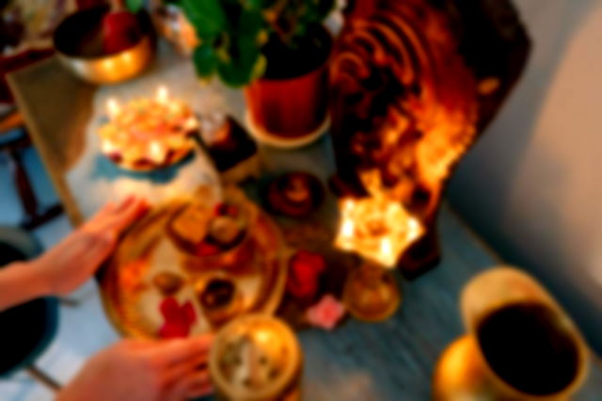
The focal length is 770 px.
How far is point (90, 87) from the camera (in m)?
1.410
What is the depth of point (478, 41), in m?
0.840
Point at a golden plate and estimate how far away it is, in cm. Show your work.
Position in the image: (166, 256)
Opposite edges: (100, 284), (284, 262)
Size in pixels = √((284 - 100)² + (284 - 262)²) = 185 px
Physical size ≈ 27.3 cm
Distance = focal length · physical size / size in pixels = 770 · 27.3 / 185 = 113.6 cm
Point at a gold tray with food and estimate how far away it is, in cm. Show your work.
Position in the image: (195, 267)
Opposite edges: (104, 301), (279, 237)
Size in pixels = √((279 - 104)² + (301 - 237)²) = 186 px
Physical size ≈ 27.1 cm
Distance = focal length · physical size / size in pixels = 770 · 27.1 / 186 = 112.2 cm
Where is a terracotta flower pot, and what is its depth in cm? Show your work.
Position in the image: (292, 94)
Opposite edges: (263, 130), (331, 38)
Size in pixels = √((331 - 263)² + (130 - 38)²) = 114 px
Physical size ≈ 18.0 cm
Distance = focal length · physical size / size in pixels = 770 · 18.0 / 114 = 121.6 cm
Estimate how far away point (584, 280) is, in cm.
107.2
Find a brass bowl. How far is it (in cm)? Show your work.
Position in the image: (89, 48)
Opposite edges: (53, 38), (151, 58)
Size in pixels = √((151 - 53)² + (58 - 38)²) = 100 px
Physical size ≈ 18.5 cm
Distance = focal length · physical size / size in pixels = 770 · 18.5 / 100 = 142.4 cm
